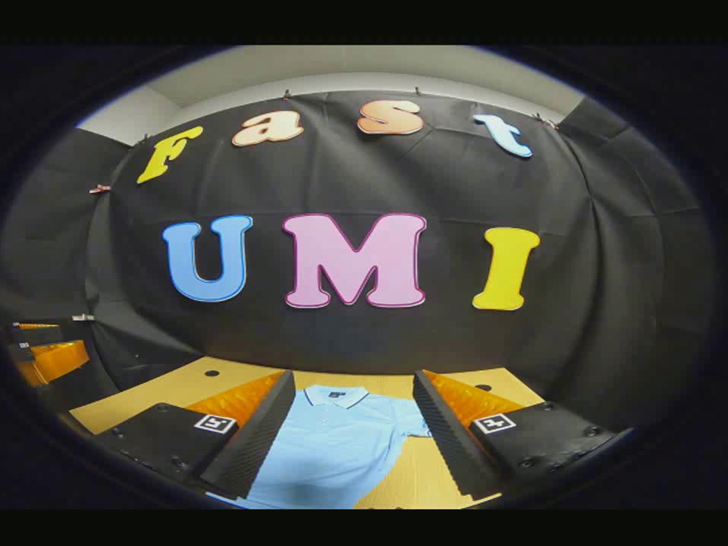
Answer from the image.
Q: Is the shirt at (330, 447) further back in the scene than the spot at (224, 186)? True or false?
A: False.
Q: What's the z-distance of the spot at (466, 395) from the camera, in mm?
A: 105 millimeters.
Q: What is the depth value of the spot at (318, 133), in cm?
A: Roughly 57.7 centimeters.
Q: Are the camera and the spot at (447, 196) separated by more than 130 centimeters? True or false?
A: False.
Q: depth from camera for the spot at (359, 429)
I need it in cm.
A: It's roughly 45.7 centimeters from the lens.
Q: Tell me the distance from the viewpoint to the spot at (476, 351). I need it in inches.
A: 26.1 inches.
